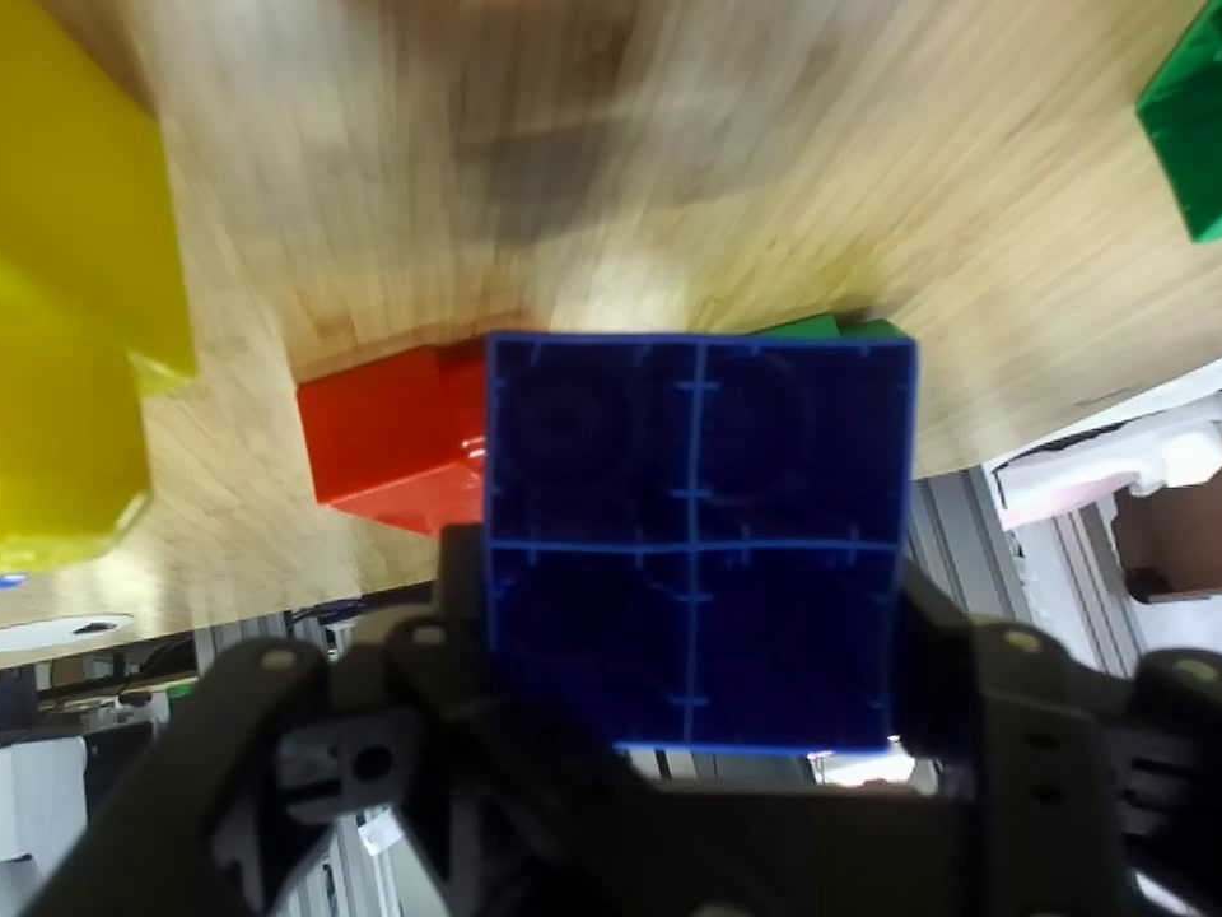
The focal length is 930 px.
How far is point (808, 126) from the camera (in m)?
0.160
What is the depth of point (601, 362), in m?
0.136
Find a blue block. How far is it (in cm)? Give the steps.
Pixel: (700, 460)
Endpoints: (486, 540), (900, 545)
Apparent size = √((900 − 486)² + (545 − 540)²) = 414 px
Real size ≈ 5.9 cm
Depth = focal length × real size / apparent size = 930 × 5.9 / 414 = 13.3 cm
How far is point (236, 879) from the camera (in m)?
0.093
